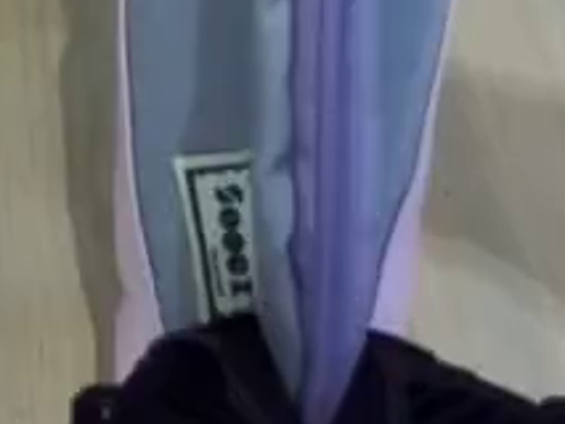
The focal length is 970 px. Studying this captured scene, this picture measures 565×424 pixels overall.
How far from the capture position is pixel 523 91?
360 mm

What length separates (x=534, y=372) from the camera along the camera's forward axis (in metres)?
0.305

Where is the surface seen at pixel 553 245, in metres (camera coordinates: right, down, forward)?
(0.081, 0.011, 0.329)

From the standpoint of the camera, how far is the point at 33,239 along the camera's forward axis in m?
0.287

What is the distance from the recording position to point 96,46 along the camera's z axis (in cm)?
32.9

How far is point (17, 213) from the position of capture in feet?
0.952

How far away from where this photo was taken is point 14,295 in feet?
0.905

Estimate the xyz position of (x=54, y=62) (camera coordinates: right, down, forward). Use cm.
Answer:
(-7.6, -5.1, 32.2)

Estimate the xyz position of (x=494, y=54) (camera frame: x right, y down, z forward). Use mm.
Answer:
(70, -54, 366)

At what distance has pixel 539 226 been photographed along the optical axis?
0.332m

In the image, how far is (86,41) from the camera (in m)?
0.330

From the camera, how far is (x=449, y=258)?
0.318 m
